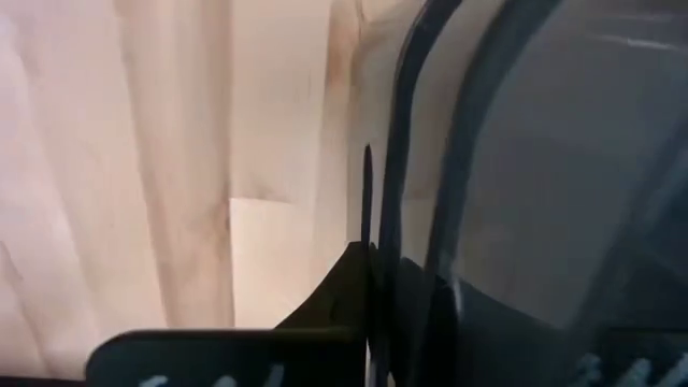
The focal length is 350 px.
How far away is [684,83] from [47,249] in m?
0.317

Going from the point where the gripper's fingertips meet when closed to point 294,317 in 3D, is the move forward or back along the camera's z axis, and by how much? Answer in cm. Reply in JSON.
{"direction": "back", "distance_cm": 4.7}

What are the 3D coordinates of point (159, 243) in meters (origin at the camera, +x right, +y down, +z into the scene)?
(-0.107, 0.029, 0.203)

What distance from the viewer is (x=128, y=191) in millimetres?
188

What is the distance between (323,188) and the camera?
0.616 ft

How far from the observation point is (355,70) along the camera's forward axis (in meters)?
0.160

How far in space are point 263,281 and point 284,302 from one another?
0.021m

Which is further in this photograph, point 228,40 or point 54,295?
point 54,295

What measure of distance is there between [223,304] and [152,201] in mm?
80

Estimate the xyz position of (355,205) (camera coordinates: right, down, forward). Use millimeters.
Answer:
(7, 6, 192)

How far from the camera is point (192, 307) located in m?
0.225

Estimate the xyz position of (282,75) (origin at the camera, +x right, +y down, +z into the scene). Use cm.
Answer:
(-2.8, -5.6, 16.2)

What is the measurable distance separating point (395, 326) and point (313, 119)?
116 millimetres

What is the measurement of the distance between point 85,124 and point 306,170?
0.112 meters

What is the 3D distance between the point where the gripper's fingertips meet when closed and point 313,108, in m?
0.089

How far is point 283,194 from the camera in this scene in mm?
189

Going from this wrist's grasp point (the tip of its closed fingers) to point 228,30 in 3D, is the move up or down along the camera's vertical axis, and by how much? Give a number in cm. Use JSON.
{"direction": "up", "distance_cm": 9.1}

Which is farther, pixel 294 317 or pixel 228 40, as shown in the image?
pixel 228 40

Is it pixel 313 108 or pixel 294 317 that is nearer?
pixel 294 317

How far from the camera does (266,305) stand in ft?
0.734

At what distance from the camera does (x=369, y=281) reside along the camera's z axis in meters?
0.084

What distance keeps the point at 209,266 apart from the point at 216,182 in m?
0.057

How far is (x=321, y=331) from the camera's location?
3.6cm

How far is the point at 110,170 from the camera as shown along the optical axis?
18.3 cm

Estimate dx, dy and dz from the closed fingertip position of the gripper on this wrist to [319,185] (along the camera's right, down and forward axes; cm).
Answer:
(-2.3, -2.3, 7.8)

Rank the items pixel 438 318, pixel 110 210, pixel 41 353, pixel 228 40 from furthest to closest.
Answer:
pixel 41 353 → pixel 110 210 → pixel 228 40 → pixel 438 318

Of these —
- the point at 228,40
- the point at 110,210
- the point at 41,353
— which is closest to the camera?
the point at 228,40
